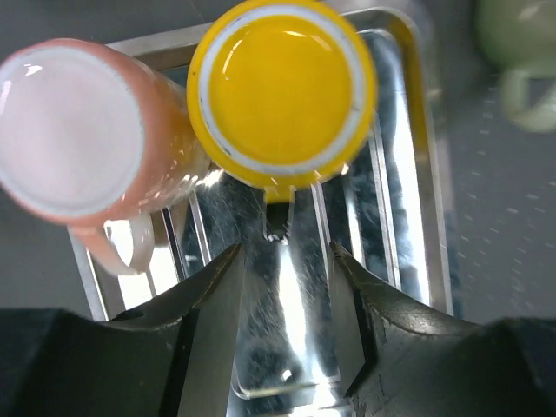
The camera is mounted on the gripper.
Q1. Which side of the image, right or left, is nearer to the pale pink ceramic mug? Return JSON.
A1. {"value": "left"}

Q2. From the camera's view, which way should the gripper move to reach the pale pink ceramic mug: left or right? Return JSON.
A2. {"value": "left"}

